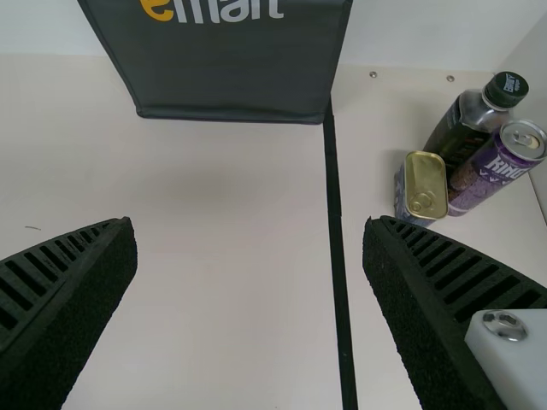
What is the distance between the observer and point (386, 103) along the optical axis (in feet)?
1.849

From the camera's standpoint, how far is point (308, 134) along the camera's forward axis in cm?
52.9

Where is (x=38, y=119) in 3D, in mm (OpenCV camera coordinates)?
(-367, -133, 519)

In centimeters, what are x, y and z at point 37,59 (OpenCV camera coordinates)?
(-40.7, -24.9, 57.0)

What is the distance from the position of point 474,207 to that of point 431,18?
0.984ft

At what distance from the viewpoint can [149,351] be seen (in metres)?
0.389

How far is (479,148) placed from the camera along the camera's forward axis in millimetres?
421

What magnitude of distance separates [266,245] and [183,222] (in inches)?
4.62

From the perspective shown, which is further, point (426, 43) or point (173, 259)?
point (426, 43)

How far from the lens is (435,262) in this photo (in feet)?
0.284

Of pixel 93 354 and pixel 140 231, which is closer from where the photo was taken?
pixel 93 354

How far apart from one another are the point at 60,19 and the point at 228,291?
0.493 metres

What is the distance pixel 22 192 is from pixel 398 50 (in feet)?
2.052

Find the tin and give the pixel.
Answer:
(424, 184)

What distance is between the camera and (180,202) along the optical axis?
47.1 cm

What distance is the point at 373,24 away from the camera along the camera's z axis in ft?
1.726

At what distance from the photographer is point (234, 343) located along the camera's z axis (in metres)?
0.396

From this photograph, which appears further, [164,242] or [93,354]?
[164,242]
